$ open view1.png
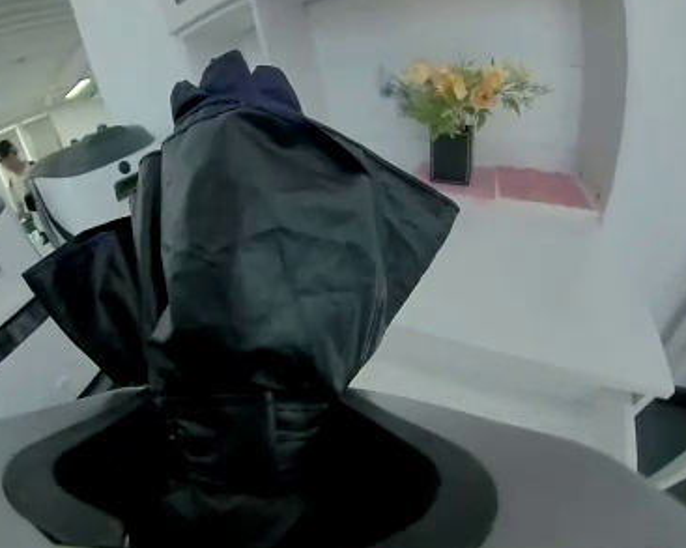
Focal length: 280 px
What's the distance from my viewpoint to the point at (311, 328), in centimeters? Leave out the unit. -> 7.7
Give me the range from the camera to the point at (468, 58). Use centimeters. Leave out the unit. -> 58.6
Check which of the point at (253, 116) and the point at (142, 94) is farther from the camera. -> point at (142, 94)
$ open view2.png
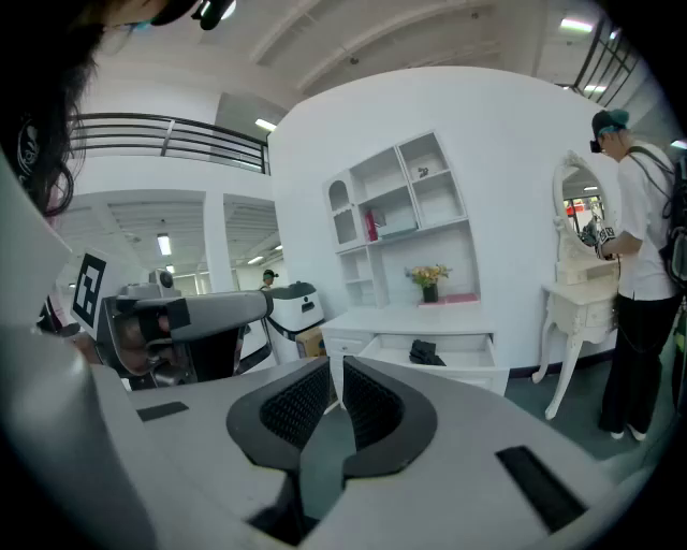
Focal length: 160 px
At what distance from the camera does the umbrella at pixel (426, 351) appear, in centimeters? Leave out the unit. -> 63.1
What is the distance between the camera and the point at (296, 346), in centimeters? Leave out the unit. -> 121.6
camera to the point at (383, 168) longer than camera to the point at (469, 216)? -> yep
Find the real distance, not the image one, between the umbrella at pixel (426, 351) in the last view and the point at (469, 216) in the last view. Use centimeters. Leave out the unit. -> 80.7
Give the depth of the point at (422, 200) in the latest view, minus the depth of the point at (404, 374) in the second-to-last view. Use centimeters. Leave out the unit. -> 67.6
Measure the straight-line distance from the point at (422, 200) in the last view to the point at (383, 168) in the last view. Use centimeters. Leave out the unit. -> 43.9
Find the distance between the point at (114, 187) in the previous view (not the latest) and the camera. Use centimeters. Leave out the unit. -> 76.7
